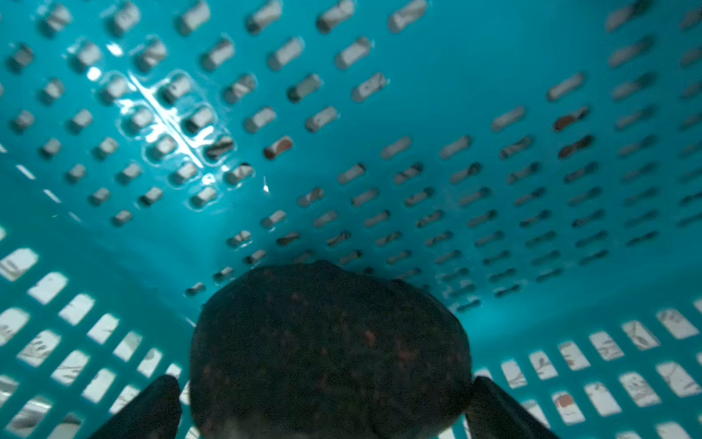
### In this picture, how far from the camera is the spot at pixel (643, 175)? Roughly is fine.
108 mm

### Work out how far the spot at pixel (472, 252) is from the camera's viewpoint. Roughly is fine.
119 mm

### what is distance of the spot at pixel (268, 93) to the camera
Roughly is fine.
86 mm

